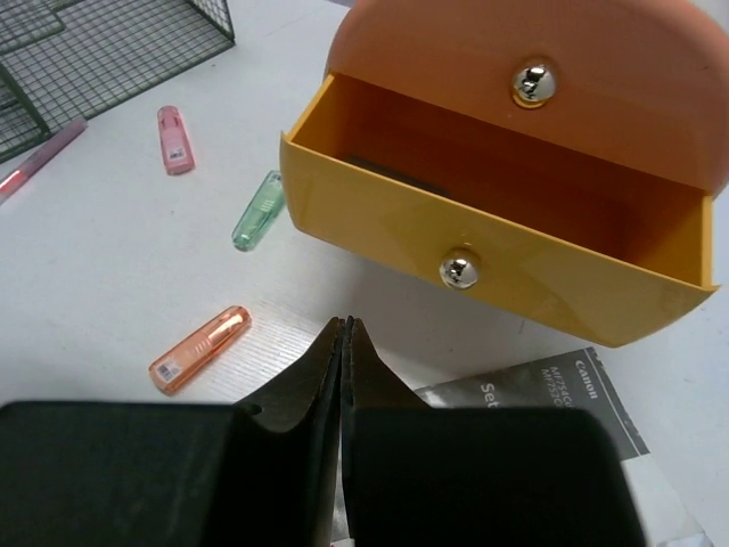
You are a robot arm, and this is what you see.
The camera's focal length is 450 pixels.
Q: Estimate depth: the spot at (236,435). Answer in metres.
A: I'd estimate 0.035m.
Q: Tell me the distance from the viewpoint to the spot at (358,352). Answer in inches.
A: Its depth is about 4.4in.
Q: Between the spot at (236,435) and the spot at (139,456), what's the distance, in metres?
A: Straight line: 0.007m.
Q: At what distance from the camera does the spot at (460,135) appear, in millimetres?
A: Its depth is about 317mm.
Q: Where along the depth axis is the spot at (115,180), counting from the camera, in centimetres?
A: The camera is 42.5cm from the spot at (115,180).
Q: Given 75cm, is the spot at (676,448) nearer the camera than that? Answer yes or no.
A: yes
